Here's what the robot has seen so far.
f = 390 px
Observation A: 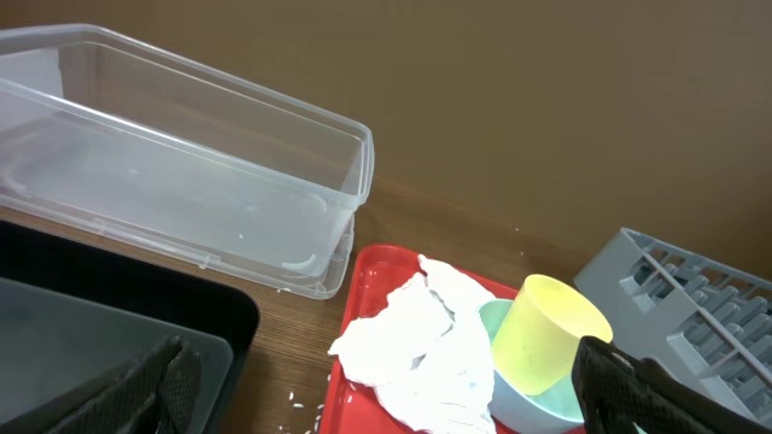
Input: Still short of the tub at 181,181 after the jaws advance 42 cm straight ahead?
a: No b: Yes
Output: a
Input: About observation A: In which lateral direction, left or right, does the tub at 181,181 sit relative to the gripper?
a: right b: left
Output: b
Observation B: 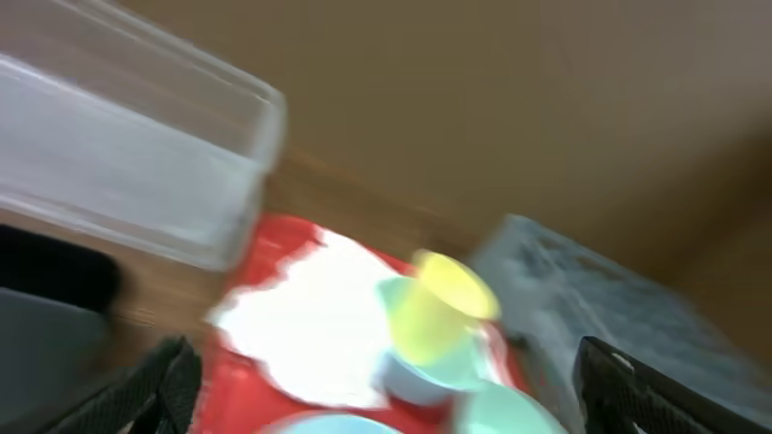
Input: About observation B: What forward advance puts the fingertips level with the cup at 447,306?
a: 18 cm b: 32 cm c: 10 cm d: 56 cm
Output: a
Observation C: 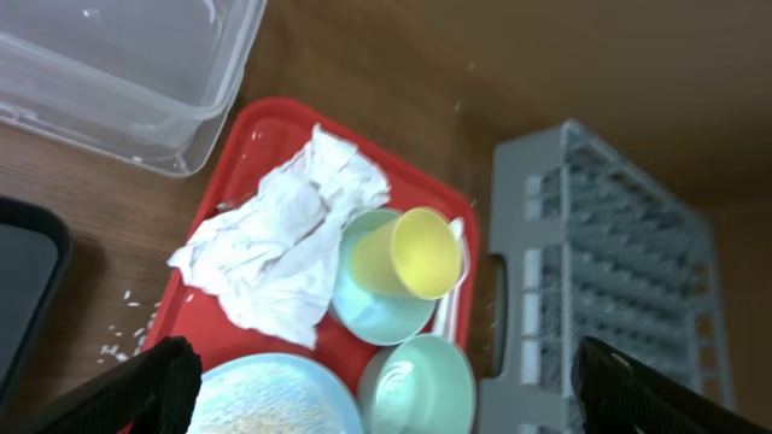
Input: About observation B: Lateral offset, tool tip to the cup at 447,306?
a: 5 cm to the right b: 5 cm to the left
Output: a
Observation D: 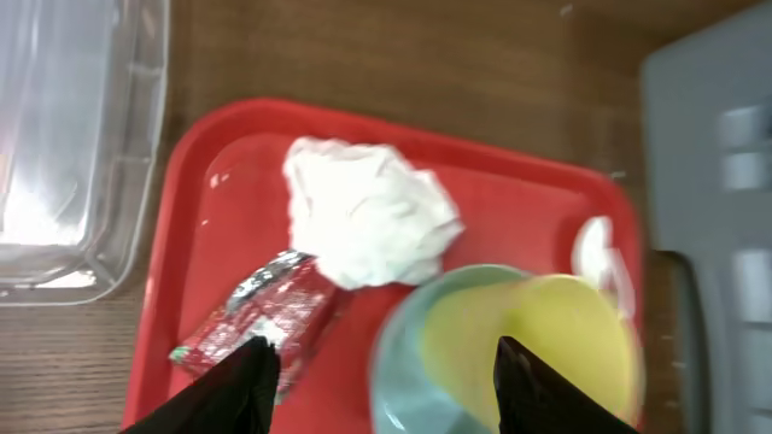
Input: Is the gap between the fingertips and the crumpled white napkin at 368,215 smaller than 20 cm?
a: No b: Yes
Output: b
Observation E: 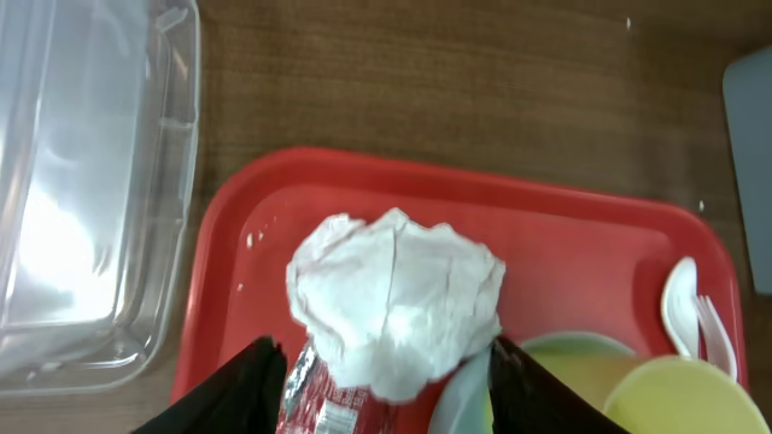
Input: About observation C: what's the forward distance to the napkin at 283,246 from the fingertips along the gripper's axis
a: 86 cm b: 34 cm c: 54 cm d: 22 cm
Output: d
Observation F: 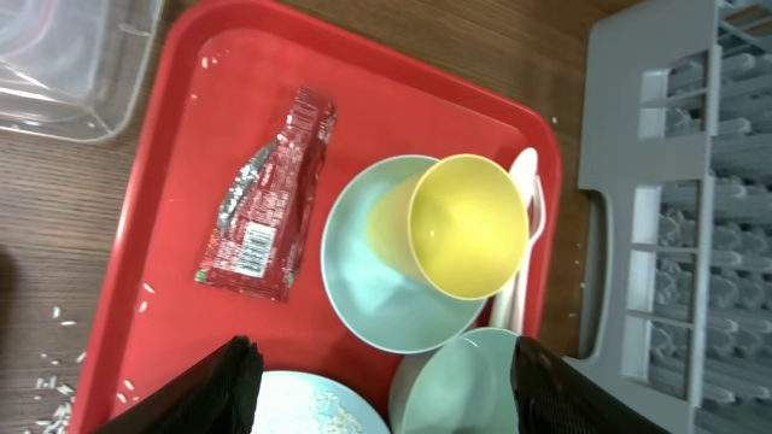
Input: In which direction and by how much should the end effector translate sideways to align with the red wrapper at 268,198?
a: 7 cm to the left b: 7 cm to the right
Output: a
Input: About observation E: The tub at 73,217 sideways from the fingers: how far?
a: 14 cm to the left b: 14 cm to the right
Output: a
